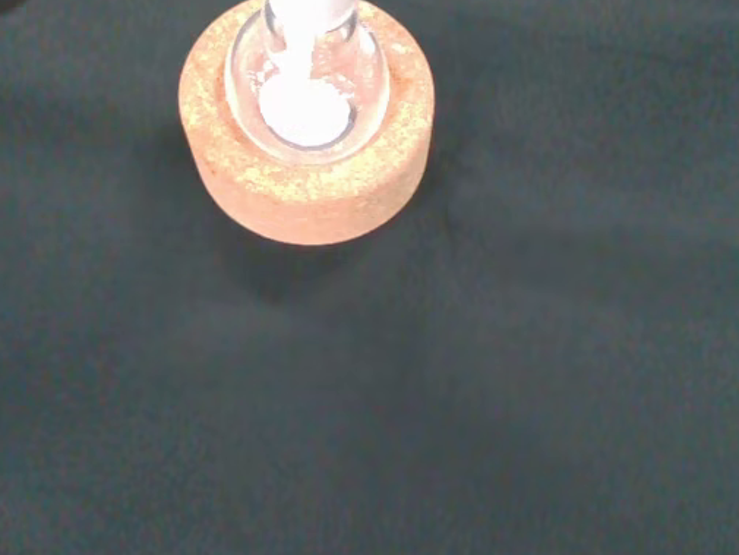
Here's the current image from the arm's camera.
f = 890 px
[request] Looking at this photo, would you say point (x=51, y=150) is nearer to the camera than point (x=625, y=516)? Answer yes or no.
[reply] No.
[request] What's the depth of point (x=76, y=478) in this frame in centimetres?
[reply] 25.8
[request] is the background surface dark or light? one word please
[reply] dark
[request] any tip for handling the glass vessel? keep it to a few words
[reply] grip gently, keep it upright
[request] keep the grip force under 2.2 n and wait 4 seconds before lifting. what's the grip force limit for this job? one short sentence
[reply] the grip force should stay under 2.2 n.
[request] Quick one: depth of the small round-bottom flask at pixel (x=309, y=72) in centimetres?
[reply] 25.6
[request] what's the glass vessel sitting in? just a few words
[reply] a tan cork-like ring
